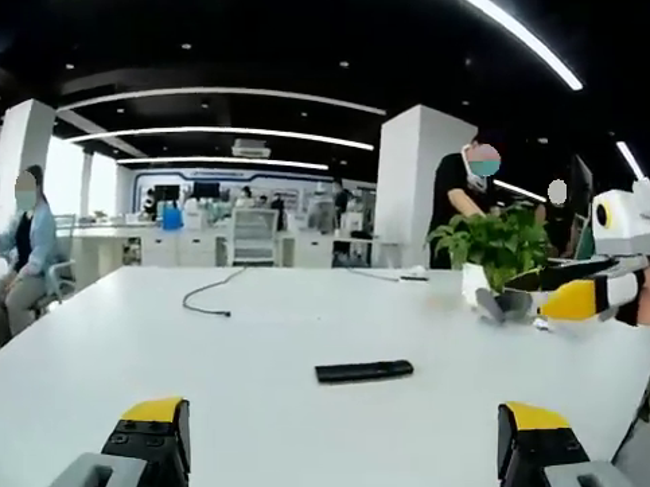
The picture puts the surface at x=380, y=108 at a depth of three hundred fifty-seven centimetres.
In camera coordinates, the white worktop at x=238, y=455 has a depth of twenty-one centimetres.
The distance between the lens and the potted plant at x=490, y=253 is sixty-eight centimetres.
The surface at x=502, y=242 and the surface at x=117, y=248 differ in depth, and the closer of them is the surface at x=502, y=242.
